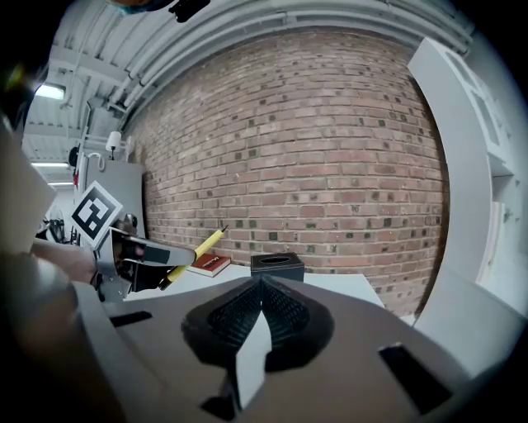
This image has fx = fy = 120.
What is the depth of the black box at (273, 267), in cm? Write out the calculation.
True span ≈ 19.3 cm
Opposite edges: (251, 267), (304, 267)
Span in the image = 304 − 251 = 53 px
Distance from the camera = focal length × true span ÷ span in the image = 120 × 19.3 ÷ 53 = 43.7 cm
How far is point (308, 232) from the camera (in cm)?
52.7
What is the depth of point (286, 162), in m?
0.529
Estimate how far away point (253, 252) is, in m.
0.611
